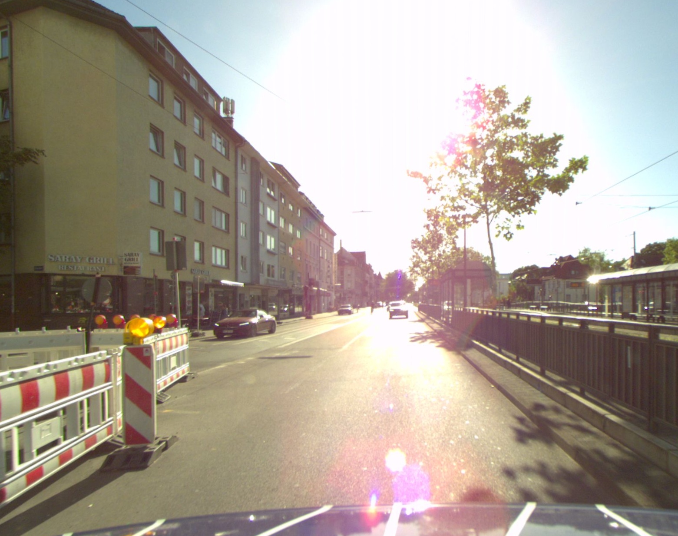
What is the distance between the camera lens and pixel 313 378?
29.1ft

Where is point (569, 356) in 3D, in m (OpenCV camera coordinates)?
(3.05, 1.15, 4.72)

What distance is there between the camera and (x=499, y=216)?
10.7 meters

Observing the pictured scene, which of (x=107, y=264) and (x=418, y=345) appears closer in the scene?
(x=418, y=345)

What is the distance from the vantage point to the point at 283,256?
145ft

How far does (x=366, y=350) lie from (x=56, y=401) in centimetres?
1017

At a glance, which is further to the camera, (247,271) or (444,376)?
(247,271)

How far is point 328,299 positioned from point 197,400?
60.6 metres

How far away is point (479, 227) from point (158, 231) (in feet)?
60.8

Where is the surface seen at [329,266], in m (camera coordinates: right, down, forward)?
(-0.99, -0.03, 69.04)

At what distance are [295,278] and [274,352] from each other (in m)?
35.3

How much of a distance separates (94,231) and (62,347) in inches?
472

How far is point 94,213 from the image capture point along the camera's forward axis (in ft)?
65.1

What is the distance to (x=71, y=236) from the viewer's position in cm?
1939

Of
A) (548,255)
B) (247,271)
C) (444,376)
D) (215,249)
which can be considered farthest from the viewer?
(548,255)

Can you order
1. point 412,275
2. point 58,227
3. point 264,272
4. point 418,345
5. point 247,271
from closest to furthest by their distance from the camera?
1. point 418,345
2. point 58,227
3. point 247,271
4. point 264,272
5. point 412,275

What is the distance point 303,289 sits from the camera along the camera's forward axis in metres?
46.2

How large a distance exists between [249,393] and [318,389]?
4.16ft

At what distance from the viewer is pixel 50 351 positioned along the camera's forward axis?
30.3ft

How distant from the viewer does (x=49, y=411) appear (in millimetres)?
3997

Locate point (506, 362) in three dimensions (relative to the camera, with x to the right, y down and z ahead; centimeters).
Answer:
(368, 203, 799)

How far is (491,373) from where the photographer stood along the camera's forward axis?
7788 mm
